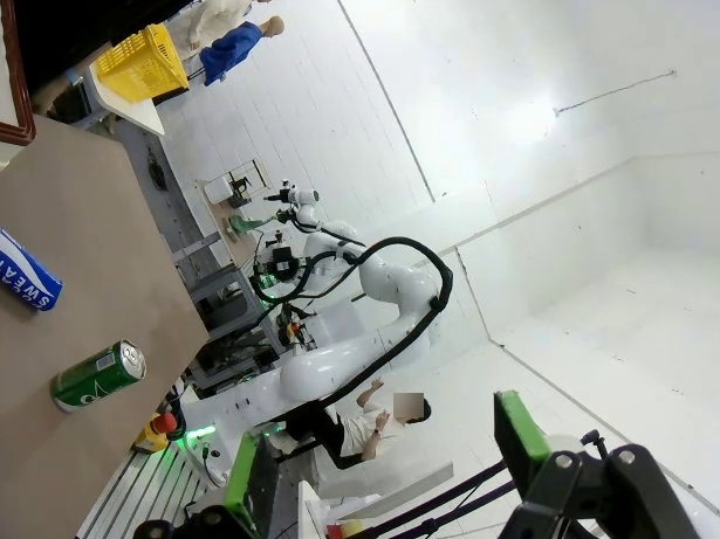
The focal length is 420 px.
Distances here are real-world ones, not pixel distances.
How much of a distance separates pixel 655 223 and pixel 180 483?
536.1 centimetres

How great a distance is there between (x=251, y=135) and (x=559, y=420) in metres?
3.891

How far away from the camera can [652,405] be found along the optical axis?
7.125 ft

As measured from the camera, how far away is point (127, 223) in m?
0.880

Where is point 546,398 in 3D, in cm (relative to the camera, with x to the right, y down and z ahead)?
(145.8, 99.7, 298.7)

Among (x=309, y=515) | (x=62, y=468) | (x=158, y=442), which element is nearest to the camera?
(x=62, y=468)

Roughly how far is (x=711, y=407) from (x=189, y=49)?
3853 mm

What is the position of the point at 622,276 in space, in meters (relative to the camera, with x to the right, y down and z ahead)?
(3.031, 0.043, 4.261)

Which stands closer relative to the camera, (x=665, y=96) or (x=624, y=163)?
(x=665, y=96)

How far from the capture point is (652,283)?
3682 mm

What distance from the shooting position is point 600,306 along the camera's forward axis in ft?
12.783

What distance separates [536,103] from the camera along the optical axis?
427.2cm

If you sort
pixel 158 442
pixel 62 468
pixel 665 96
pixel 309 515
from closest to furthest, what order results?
1. pixel 62 468
2. pixel 158 442
3. pixel 309 515
4. pixel 665 96

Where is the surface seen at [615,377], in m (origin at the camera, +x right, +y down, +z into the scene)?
(1.916, 0.788, 2.708)

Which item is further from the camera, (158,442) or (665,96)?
(665,96)

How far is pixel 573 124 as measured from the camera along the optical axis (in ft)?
14.204

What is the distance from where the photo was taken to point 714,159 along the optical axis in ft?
9.549

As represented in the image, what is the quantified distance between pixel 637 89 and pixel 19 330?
16.753 ft

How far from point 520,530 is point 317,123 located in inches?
176.08

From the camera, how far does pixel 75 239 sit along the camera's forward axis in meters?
0.625

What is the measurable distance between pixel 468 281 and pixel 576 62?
2975 mm

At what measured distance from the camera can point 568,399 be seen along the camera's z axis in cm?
279.9

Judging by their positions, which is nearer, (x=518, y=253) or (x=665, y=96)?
(x=665, y=96)
